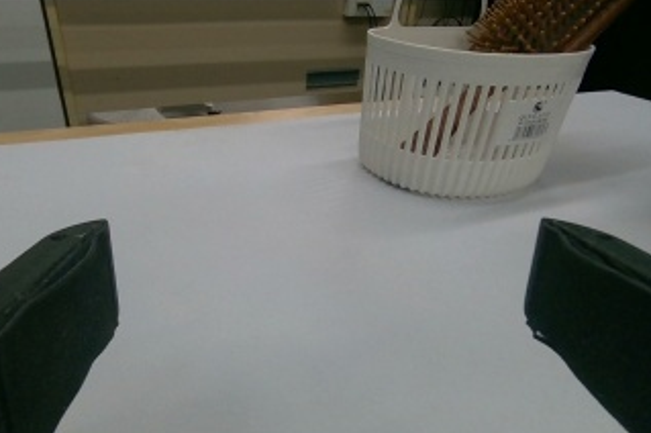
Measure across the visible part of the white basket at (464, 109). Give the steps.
True size: about 14.2 cm
Edges: (368, 57), (551, 143)
Size in pixels = sqrt((551 - 368)^2 + (143 - 57)^2) = 202 px
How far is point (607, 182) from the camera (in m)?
0.352
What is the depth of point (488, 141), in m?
0.291
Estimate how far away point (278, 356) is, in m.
0.189
